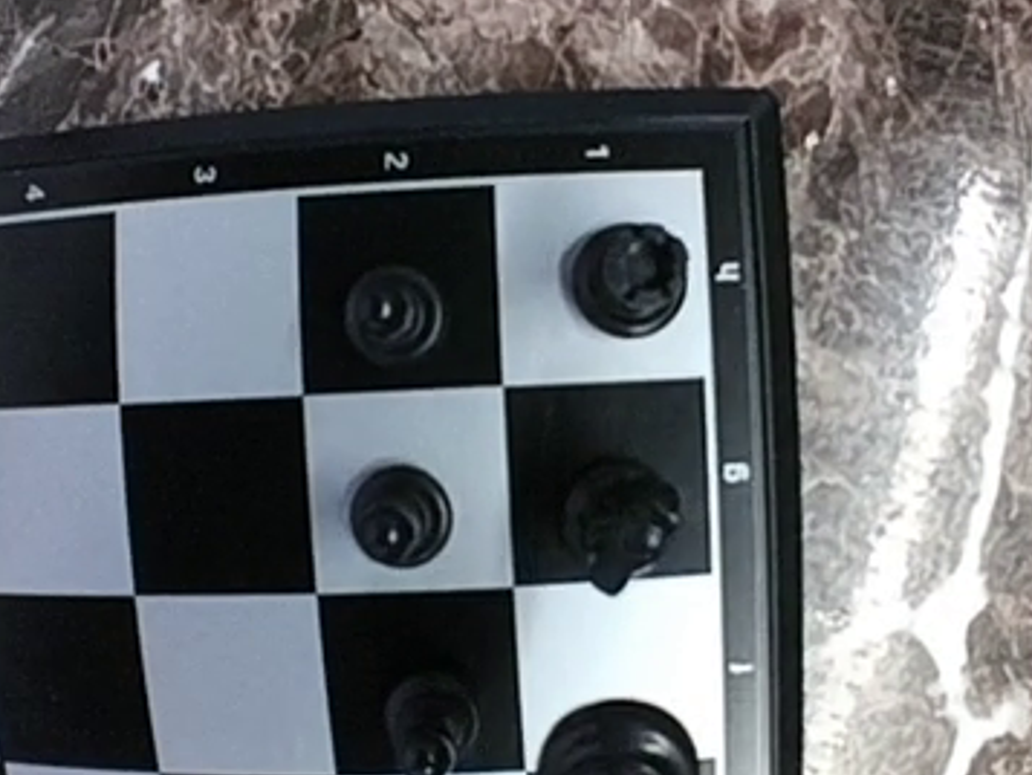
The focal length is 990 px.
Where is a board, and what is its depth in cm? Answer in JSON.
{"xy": [56, 637], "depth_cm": 14.8}
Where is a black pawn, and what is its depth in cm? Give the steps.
Location: (628, 276)
Endpoints: (570, 280), (686, 280)
Span in pixels = 686 - 570 = 116 px
Real span ~ 1.7 cm
Distance = focal length * real span / span in pixels = 990 * 1.7 / 116 = 14.5 cm
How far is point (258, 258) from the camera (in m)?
0.151
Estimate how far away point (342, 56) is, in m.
0.167
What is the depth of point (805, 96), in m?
0.173
